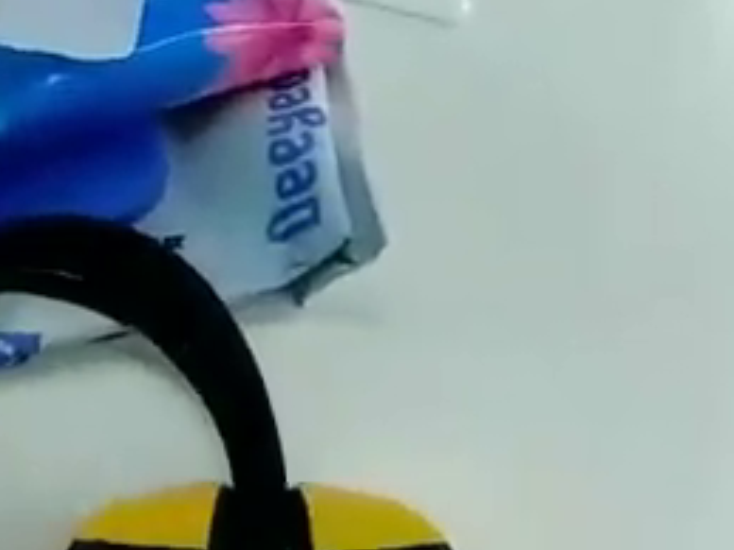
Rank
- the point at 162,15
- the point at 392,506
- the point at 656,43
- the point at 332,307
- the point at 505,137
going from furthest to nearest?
the point at 656,43
the point at 505,137
the point at 332,307
the point at 162,15
the point at 392,506

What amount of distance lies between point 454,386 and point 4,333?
0.112m

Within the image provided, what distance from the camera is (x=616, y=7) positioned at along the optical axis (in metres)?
0.248

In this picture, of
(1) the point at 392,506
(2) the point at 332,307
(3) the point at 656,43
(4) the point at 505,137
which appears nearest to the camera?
(1) the point at 392,506

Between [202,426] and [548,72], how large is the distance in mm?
175

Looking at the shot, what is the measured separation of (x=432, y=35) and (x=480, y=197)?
0.075 meters

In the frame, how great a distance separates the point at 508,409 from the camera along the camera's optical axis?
0.484 ft

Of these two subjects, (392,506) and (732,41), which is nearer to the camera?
(392,506)

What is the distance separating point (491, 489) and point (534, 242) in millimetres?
72

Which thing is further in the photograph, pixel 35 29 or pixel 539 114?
pixel 539 114

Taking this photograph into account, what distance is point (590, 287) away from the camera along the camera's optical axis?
0.169 meters

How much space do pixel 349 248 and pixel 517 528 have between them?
0.079 meters

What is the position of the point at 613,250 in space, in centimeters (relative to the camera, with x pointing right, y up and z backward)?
(7.8, 0.6, -17.6)

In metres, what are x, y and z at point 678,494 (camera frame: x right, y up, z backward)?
(0.088, -0.061, -0.142)

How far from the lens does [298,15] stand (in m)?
0.146

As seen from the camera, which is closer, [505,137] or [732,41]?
[505,137]

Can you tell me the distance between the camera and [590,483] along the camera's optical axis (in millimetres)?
141

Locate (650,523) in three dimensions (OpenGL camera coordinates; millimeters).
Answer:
(78, -66, -137)

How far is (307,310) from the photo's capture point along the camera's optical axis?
0.499 ft

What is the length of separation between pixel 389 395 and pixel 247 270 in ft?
0.150

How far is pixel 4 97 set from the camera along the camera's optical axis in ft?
0.380

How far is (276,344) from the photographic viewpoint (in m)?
0.146

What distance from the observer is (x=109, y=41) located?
123 millimetres
